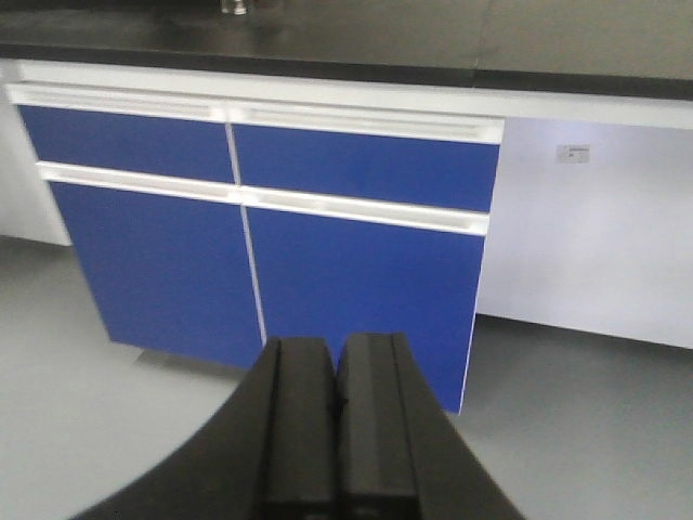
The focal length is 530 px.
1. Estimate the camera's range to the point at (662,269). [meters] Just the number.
1.114
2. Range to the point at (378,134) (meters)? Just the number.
0.735
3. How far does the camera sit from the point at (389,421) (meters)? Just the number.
0.087
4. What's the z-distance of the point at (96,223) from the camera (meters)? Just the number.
1.007
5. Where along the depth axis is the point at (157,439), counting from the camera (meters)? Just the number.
1.156
